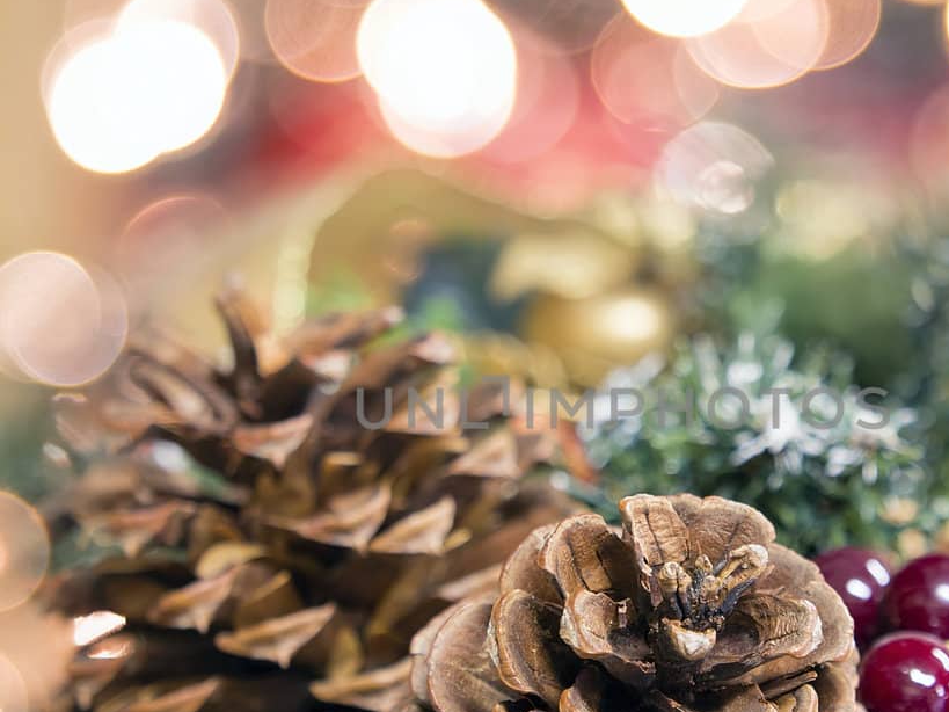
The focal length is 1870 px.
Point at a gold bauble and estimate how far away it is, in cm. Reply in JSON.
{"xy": [601, 328], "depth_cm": 31.2}
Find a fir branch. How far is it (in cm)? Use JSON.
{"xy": [766, 436], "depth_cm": 23.8}
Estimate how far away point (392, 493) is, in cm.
23.9
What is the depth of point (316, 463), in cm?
23.9
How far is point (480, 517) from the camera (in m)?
0.243
